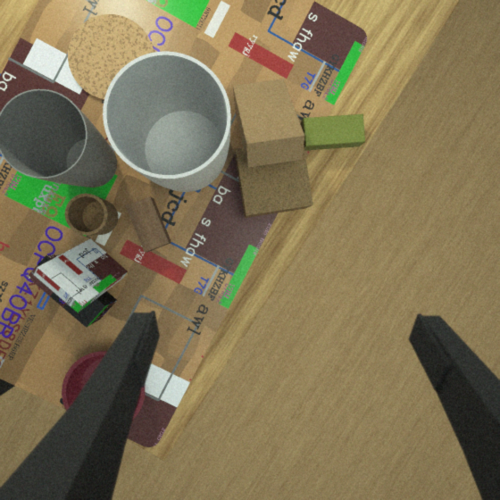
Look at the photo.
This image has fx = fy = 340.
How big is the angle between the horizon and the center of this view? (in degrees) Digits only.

87

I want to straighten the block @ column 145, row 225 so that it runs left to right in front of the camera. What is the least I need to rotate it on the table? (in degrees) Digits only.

69

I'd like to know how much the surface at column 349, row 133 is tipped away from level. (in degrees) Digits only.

0

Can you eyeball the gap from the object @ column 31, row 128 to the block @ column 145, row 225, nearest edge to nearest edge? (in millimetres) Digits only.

38

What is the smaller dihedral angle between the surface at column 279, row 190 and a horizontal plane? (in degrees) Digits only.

0

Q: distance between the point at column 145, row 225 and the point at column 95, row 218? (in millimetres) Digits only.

64

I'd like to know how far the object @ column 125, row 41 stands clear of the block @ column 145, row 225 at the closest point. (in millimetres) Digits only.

123

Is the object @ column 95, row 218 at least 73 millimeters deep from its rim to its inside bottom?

Nope

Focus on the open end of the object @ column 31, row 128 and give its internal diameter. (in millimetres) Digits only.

76

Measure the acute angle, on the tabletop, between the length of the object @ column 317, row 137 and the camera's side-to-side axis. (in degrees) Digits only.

5

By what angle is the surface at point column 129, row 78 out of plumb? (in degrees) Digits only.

0

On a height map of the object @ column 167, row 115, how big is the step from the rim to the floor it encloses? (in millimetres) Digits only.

114

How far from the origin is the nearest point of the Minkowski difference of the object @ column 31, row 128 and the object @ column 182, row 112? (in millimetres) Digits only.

17

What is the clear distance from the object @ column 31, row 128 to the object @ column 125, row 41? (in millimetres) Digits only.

47

